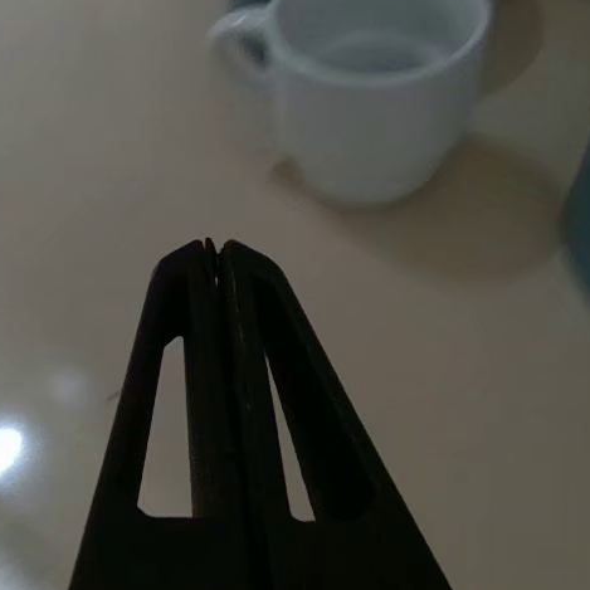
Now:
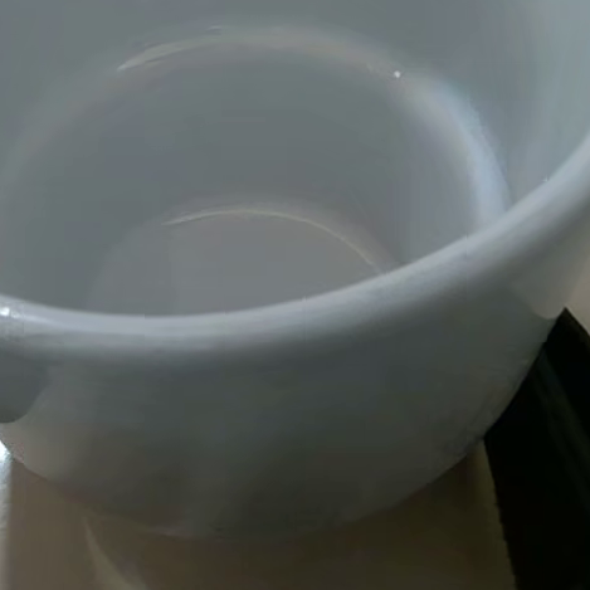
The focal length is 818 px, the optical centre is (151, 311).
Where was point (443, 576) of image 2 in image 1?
[450, 232]
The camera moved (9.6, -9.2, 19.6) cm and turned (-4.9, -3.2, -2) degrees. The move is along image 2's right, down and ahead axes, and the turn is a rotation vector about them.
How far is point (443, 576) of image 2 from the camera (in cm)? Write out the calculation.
Same point in image 1: (450, 232)
Lens distortion: small
With the camera's turn undone = (450, 232) rotated by (4.9, 3.2, 2) degrees = (511, 170)
Parallax in y = 170 - 576 = -406 px
Pixels from centre = 170 - 311 = -141 px
Depth = (focal length * move down - pixels from centre * move ahead) / parallax = (818 * (-9.2) - (-141) * 19.6) / (-406) = (-7525.6 - (-2763.6)) / (-406) = -4762 / (-406) = 11.7 cm
